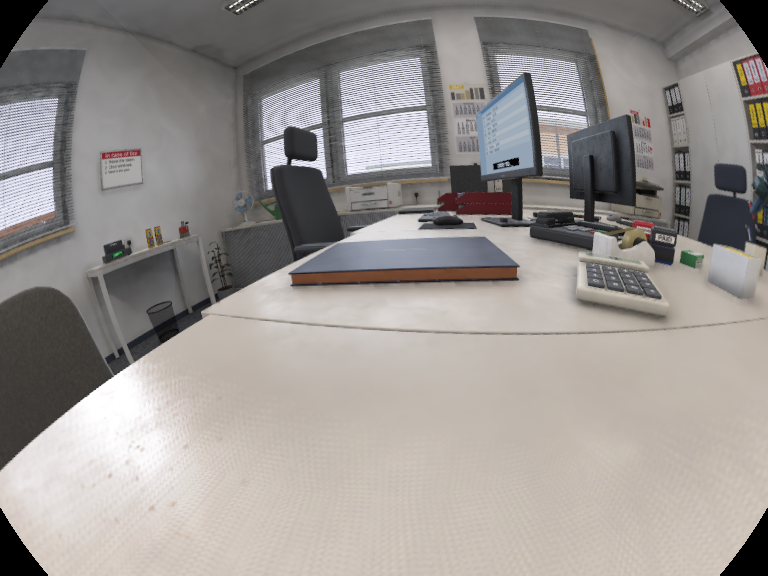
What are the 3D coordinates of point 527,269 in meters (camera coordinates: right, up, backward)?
(0.229, 0.030, -0.383)

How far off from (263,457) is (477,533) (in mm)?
112

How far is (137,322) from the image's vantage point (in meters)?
1.65

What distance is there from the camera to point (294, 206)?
3.631 ft

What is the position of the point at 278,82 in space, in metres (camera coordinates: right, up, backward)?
(-1.216, 2.368, -2.260)

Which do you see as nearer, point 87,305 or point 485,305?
point 485,305

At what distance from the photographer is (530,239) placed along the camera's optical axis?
62.0 centimetres

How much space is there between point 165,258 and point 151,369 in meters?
2.61

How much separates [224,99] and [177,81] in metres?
0.76

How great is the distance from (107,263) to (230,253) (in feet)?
5.25

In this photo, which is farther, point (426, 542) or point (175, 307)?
point (175, 307)

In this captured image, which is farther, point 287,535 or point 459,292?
point 459,292

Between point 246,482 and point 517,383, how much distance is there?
0.566 ft

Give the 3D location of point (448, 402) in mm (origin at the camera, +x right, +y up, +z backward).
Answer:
(39, -70, -150)

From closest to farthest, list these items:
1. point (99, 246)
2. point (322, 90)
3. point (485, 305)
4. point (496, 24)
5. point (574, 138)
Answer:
point (485, 305) → point (574, 138) → point (99, 246) → point (496, 24) → point (322, 90)

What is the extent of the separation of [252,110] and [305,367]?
11.431 ft

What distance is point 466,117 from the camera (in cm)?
202.0

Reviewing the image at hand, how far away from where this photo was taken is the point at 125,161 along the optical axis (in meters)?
1.34

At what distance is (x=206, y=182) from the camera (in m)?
2.36

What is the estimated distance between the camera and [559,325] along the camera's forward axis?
0.21 meters

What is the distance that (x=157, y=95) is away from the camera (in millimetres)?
1440

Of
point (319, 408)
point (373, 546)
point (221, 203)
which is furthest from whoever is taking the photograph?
point (221, 203)

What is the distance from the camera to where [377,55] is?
1.93 metres
